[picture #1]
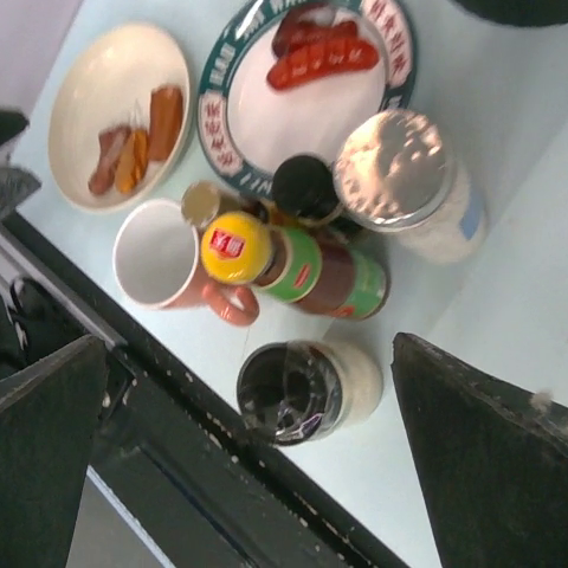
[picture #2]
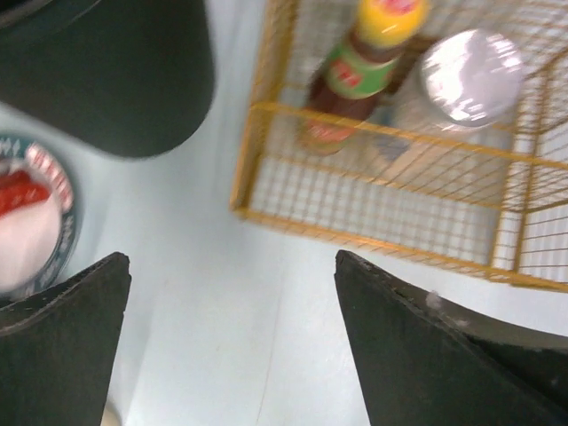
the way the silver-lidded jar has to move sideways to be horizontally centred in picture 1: left.
